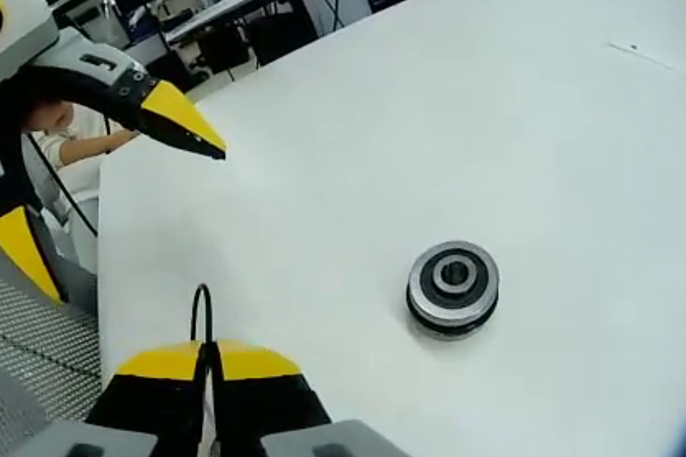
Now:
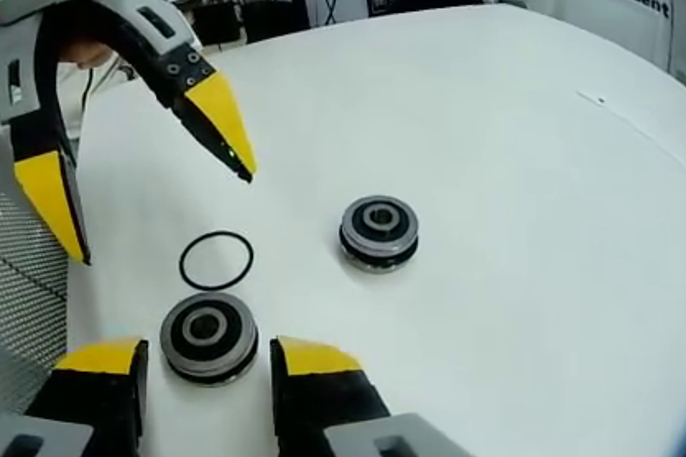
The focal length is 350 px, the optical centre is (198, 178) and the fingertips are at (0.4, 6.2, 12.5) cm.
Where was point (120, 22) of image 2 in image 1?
[67, 73]
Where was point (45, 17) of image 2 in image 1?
out of view
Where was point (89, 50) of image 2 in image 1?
[52, 112]
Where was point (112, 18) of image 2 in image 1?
[60, 74]
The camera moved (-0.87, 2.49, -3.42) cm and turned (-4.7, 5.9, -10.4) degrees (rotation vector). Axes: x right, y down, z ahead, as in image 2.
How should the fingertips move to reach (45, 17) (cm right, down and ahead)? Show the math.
Same point in image 1: out of view, so can't triangulate
Depth by eye ≈ 15.3 cm
Right of the camera ≈ -7.9 cm
Down from the camera ≈ -8.3 cm
From the fingertips = (right, down, depth) - fingertips = (-7.9, -8.3, 15.3) - (0.4, 6.2, 12.5) = (-8.3, -14.5, 2.8) cm
Is that point where the fingertips would close? no
